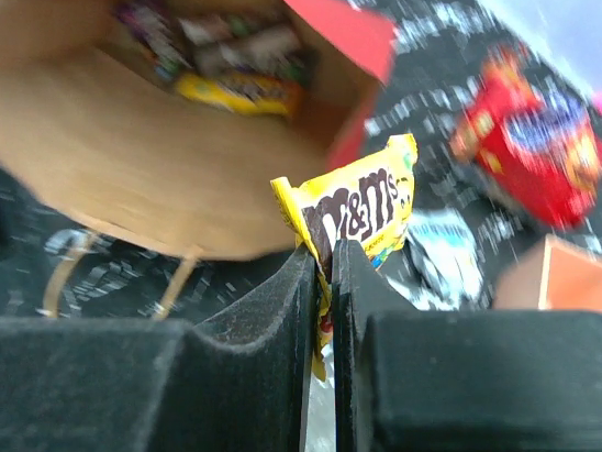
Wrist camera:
<question>Toward the yellow packet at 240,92, does the paper bag at 159,172 need to move up or down in the image?</question>
<answer>Up</answer>
<question>which way must the paper bag at 159,172 travel sideways to end up centred in the photo?</question>
<answer>Right</answer>
